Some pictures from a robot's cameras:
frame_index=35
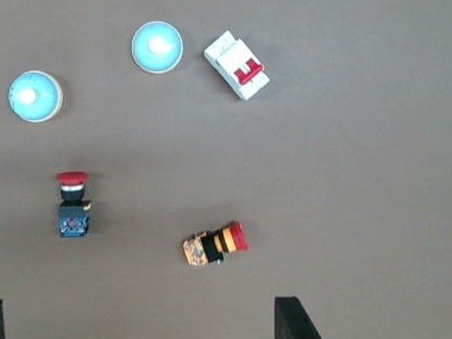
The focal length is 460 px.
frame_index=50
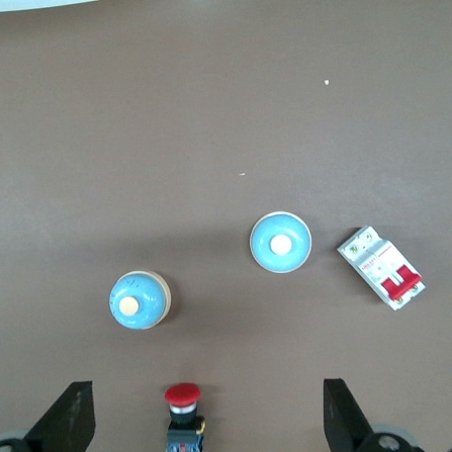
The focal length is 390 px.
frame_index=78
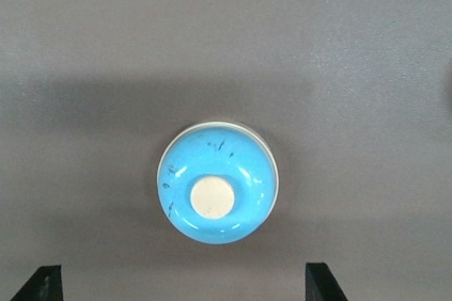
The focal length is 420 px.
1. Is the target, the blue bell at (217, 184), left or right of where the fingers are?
Right.
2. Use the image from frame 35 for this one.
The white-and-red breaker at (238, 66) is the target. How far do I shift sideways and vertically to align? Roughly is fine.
Go 9 centimeters to the right and 10 centimeters up.
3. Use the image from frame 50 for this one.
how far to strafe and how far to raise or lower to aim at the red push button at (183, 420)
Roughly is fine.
4 centimeters to the left and 15 centimeters down.
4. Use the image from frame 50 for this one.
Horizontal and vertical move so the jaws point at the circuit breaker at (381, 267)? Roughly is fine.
Just 14 centimeters to the right and 2 centimeters up.
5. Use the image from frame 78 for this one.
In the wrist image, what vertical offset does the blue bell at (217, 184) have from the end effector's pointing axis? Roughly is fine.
Looks like 3 centimeters up.
